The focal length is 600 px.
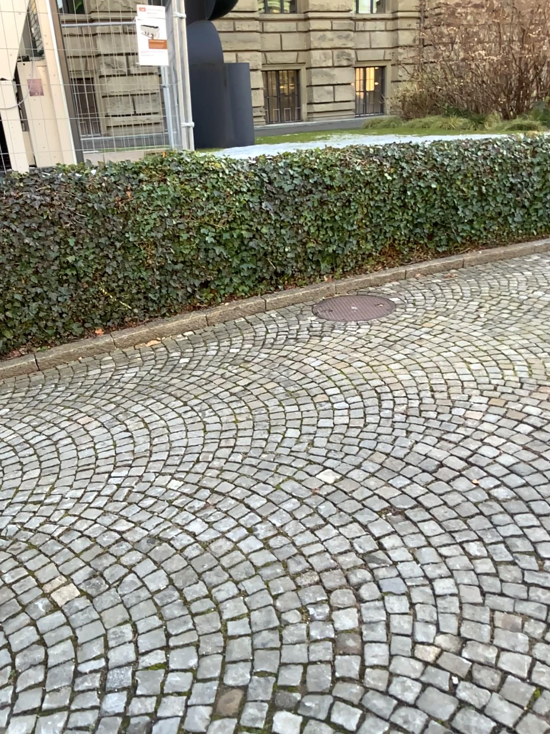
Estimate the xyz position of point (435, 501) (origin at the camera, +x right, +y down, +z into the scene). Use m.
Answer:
(0.75, 0.66, 2.80)

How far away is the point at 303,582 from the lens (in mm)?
2377

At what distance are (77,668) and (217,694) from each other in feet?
1.72

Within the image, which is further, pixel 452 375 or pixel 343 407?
pixel 452 375

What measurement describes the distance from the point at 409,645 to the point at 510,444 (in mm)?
1495

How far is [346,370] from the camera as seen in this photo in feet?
14.0

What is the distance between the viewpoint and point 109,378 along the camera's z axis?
4.55 m

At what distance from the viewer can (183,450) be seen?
345cm

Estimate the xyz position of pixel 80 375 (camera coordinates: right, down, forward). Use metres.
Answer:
(-1.49, 0.13, 4.66)

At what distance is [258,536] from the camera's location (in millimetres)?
2688

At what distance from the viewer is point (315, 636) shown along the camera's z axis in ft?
6.90

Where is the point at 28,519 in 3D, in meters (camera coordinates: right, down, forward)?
(-1.21, 0.79, 2.98)

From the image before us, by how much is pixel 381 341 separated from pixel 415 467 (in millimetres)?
1755

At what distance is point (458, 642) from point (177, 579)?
3.62 feet

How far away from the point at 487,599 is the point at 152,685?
121 cm

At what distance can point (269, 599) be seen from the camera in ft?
7.57

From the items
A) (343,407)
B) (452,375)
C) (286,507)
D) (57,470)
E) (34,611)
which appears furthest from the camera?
(452,375)

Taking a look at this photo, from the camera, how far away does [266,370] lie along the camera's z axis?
4387 mm

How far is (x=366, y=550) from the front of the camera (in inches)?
99.2

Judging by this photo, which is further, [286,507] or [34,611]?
[286,507]

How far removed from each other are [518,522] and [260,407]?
1.73m

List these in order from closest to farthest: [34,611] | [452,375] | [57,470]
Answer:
[34,611] < [57,470] < [452,375]

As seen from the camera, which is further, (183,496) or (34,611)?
(183,496)
